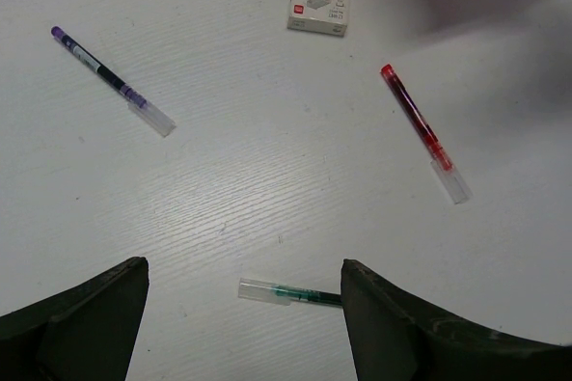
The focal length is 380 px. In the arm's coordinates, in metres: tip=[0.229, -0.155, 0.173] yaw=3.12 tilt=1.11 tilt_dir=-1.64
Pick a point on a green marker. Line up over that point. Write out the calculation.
Green marker: pixel (256, 290)
Where the gripper would land: (231, 289)
Gap right in the picture ≈ 0.020 m
Gap up in the picture ≈ -0.001 m
Picture right, in the arm's axes = (cos(yaw), sin(yaw)) = (cos(3.12), sin(3.12)) = (-1.000, 0.022)
Picture up, in the arm's axes = (-sin(yaw), cos(yaw)) = (-0.022, -1.000)
Move = gap right · picture right + gap up · picture up = 0.020 · (-1.000, 0.022) + (-0.001) · (-0.022, -1.000) = (-0.020, 0.001) m
Goal = tip + move = (0.229, -0.155) + (-0.020, 0.001) = (0.209, -0.154) m
Length of the move = √((-0.020)² + 0.001²) = 0.02002 m
Lined up to begin with (within 0.02 m)? 0.02002 ≥ 0.02, so no
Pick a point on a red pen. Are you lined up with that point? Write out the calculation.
Red pen: pixel (450, 177)
Where the gripper would land: (231, 289)
Gap right in the picture ≈ 0.195 m
Gap up in the picture ≈ 0.100 m
Picture right, in the arm's axes = (cos(yaw), sin(yaw)) = (cos(3.12), sin(3.12)) = (-1.000, 0.022)
Picture up, in the arm's axes = (-sin(yaw), cos(yaw)) = (-0.022, -1.000)
Move = gap right · picture right + gap up · picture up = 0.195 · (-1.000, 0.022) + 0.100 · (-0.022, -1.000) = (-0.197, -0.096) m
Goal = tip + move = (0.229, -0.155) + (-0.197, -0.096) = (0.032, -0.251) m
Length of the move = √((-0.197)² + (-0.096)²) = 0.219 m
Lined up (within 0.02 m)? 0.219 ≥ 0.02, so no
